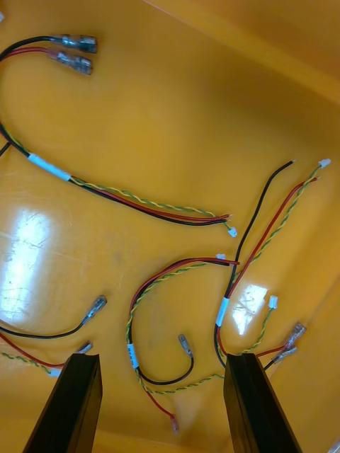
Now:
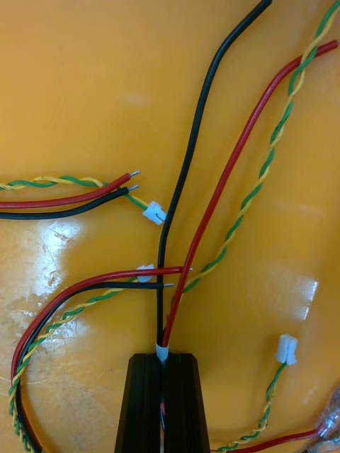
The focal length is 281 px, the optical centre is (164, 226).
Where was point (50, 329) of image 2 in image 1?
[165, 276]
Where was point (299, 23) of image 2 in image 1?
[306, 172]
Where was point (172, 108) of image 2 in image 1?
[252, 192]
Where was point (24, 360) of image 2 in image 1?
[146, 291]
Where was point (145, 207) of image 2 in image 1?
[229, 229]
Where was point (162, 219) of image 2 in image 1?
[235, 235]
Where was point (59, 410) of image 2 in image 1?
[149, 321]
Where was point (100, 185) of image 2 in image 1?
[214, 216]
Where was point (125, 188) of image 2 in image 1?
[225, 220]
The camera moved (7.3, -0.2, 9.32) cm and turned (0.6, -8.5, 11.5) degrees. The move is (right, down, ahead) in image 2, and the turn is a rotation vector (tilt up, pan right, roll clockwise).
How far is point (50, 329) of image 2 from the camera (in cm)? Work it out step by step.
Match in image 1: (165, 276)
Lens distortion: small
Without the rotation = (165, 276) rotated by (-0.6, 8.5, -11.5) degrees = (217, 274)
Parallax in x = 217 − 50 = 167 px
Pixels from centre = 217 − 164 = 53 px
Depth = (focal length × move right − pixels from centre × move ahead) / parallax = (281 × 7.3 − 53 × 9.32) / 167 = (2051.3 − 493.96) / 167 = 1557.34 / 167 = 9.3 cm
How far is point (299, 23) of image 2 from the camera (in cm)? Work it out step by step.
Match in image 1: (306, 172)
Lens distortion: too large to triangulate
Depth by eye ≈ 6.7 cm
